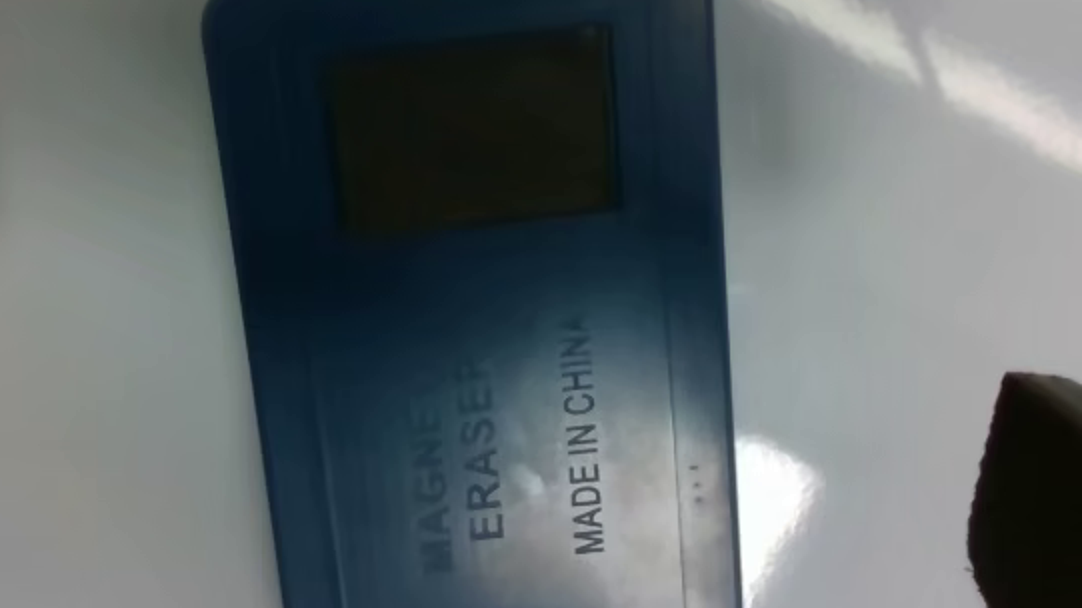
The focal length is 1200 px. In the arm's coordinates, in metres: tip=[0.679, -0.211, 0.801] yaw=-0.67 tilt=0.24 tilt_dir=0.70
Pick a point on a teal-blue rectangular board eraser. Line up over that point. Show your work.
Teal-blue rectangular board eraser: at (483, 321)
Where the gripper would land: (474, 467)
Offset right in the picture ≈ 0.001 m
Offset up in the picture ≈ 0.016 m
Picture right, in the arm's axes = (cos(yaw), sin(yaw)) = (cos(-0.67), sin(-0.67)) = (0.784, -0.621)
Picture up, in the arm's axes = (-sin(yaw), cos(yaw)) = (0.621, 0.784)
Move = offset right * picture right + offset up * picture up = 0.001 * (0.784, -0.621) + 0.016 * (0.621, 0.784) = (0.011, 0.012) m
Goal = tip + move = (0.679, -0.211) + (0.011, 0.012) = (0.690, -0.199) m
Distance to move = sqrt(0.011^2 + 0.012^2) = 0.016 m
Lined up before the move (within 0.02 m)? 0.016 < 0.02, so yes
